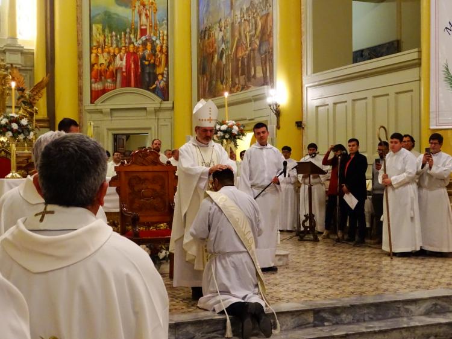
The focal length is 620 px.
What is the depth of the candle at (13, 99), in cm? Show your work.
Endpoints: (13, 80), (13, 113)
Real size ≈ 41.5 cm
Size in pixels = 113 - 80 = 33 px
Distance from the camera = focal length * real size / size in pixels = 620 * 41.5 / 33 = 779.7 cm
